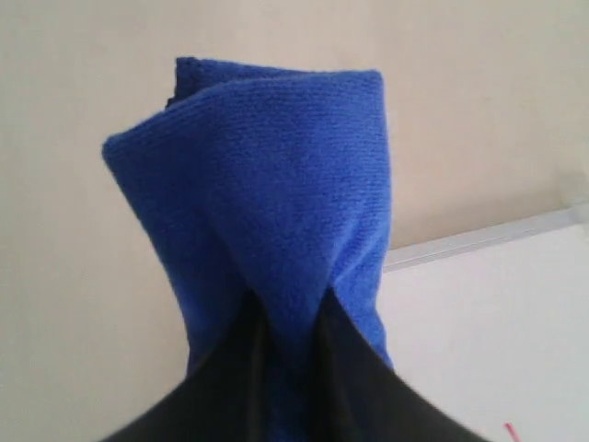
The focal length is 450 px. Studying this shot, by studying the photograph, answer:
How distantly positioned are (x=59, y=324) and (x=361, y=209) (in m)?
0.211

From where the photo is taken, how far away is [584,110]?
14.55 inches

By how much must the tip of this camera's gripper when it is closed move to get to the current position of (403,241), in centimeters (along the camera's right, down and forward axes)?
(7.3, -0.6, 18.0)

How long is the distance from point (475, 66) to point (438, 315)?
0.190 m

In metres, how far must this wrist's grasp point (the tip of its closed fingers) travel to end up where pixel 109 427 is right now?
0.174

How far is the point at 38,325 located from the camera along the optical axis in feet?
0.806

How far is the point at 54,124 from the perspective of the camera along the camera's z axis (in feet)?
0.895

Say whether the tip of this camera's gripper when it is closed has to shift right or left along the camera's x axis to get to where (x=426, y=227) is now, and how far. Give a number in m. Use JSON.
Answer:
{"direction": "right", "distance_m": 0.091}

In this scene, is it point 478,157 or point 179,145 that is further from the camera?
point 478,157

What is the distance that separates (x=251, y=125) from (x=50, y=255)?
207 mm

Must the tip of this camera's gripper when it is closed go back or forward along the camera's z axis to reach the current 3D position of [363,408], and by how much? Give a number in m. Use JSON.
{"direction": "back", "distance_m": 0.050}

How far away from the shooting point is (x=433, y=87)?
0.337 meters

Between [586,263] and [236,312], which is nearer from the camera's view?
[236,312]

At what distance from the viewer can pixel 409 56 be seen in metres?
0.339

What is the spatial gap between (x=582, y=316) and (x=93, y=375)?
0.319m

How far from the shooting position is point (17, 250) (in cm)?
25.1

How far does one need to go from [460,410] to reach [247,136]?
10.35 inches

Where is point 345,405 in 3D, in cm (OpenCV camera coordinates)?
(0.8, 3.2, 7.1)

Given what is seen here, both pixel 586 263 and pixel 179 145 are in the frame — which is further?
pixel 586 263

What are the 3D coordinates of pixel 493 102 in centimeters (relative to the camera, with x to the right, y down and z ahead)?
(15.2, -7.5, 34.6)

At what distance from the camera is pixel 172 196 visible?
103mm

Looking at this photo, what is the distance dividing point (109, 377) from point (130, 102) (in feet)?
0.529

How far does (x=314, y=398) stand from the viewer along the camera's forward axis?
0.322 feet

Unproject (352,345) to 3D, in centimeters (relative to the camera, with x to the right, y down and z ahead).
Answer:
(1.2, 2.9, 9.1)

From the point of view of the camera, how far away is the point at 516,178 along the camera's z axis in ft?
1.105
